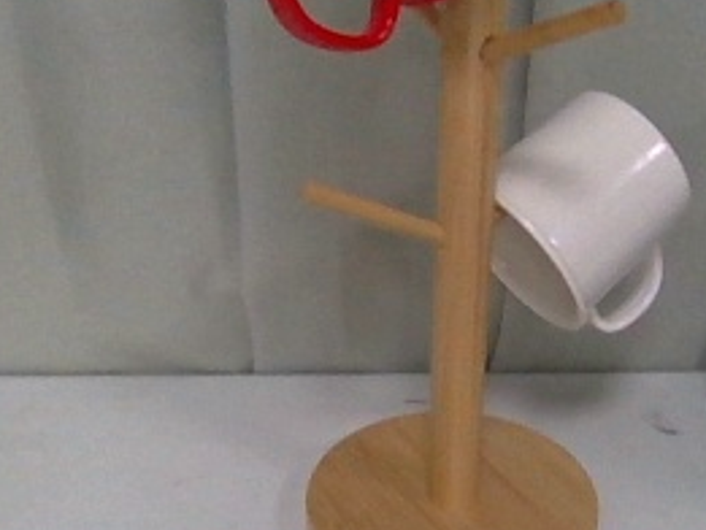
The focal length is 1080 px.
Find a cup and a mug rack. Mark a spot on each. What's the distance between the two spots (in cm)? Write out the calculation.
Cup: at (593, 187), depth ≈ 39.0 cm
Mug rack: at (447, 498), depth ≈ 45.7 cm
Gap in the image plane ≈ 13.0 cm
Depth gap = 45.7 - 39.0 = 6.7 cm
Straight-line distance = sqrt(gap in the image plane^2 + depth gap^2) = sqrt(13.0^2 + 6.7^2) = 14.6 cm
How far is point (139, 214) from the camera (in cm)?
49.0
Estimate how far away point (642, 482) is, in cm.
50.1
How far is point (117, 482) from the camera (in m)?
0.497
